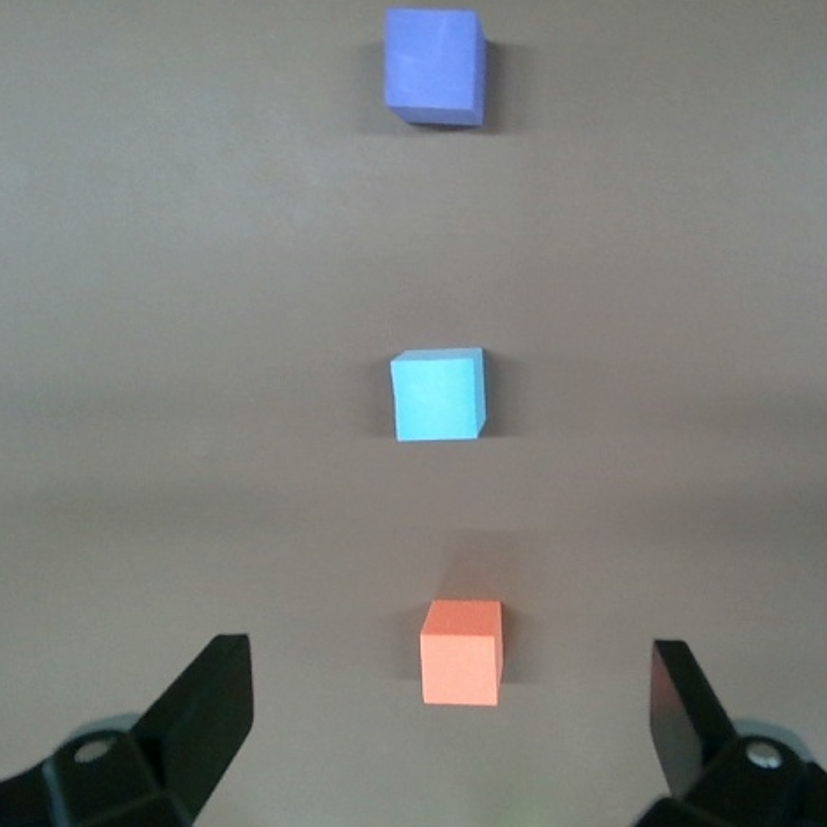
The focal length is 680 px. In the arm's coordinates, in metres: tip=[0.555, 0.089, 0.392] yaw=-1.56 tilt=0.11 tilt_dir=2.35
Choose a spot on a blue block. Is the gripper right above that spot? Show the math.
Blue block: at (437, 382)
Where the gripper would land: (524, 386)
Gap right in the image ≈ -0.059 m
Gap up in the image ≈ 0.014 m
Image right, in the arm's axes = (cos(yaw), sin(yaw)) = (cos(-1.56), sin(-1.56)) = (0.011, -1.000)
Image up, in the arm's axes = (-sin(yaw), cos(yaw)) = (1.000, 0.011)
Move = gap right × image right + gap up × image up = -0.059 × (0.011, -1.000) + 0.014 × (1.000, 0.011) = (0.013, 0.059) m
Target = tip + move = (0.555, 0.089) + (0.013, 0.059) = (0.568, 0.148) m
Distance to move = √(0.013² + 0.059²) = 0.060 m
Lined up (within 0.02 m)? 0.060 ≥ 0.02, so no
